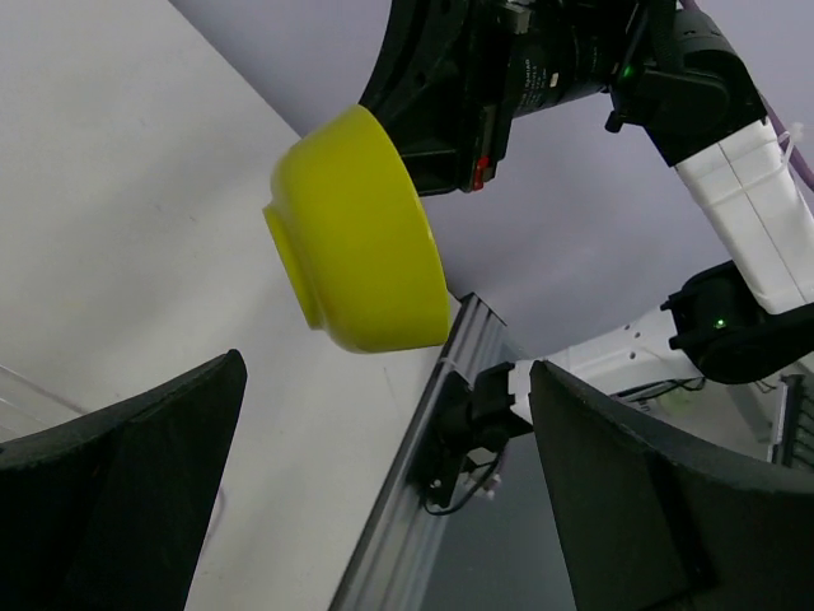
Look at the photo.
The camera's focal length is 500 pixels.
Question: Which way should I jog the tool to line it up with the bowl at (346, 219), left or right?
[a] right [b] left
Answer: [b] left

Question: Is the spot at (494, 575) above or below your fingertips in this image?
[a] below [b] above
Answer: [a] below

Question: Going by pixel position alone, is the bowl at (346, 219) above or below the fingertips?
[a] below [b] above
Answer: [b] above

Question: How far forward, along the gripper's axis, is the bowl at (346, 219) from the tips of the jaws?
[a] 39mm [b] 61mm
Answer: [b] 61mm

